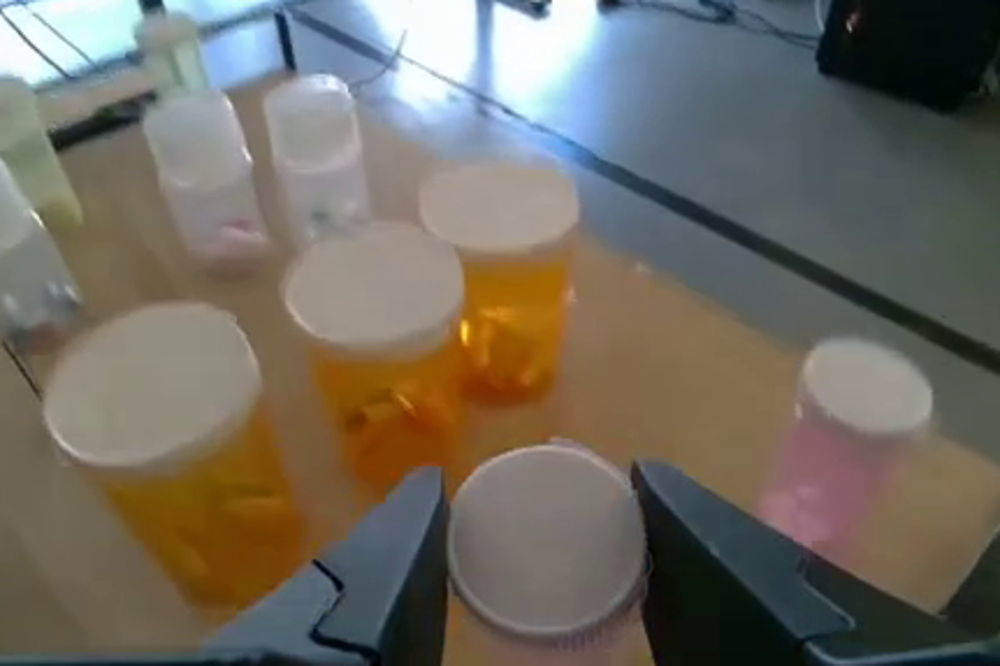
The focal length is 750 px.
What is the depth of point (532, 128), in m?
2.356
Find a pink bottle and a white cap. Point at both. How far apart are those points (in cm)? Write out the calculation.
Pink bottle: pixel (864, 402), depth: about 16.2 cm
White cap: pixel (158, 384), depth: about 16.3 cm
Offset across the image: about 15.3 cm
Depth offset = 16.3 - 16.2 = 0.1 cm
Distance = sqrt(offset across the image^2 + depth offset^2) = sqrt(15.3^2 + 0.1^2) = 15.3 cm
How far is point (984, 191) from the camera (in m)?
2.042
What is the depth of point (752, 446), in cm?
23.0
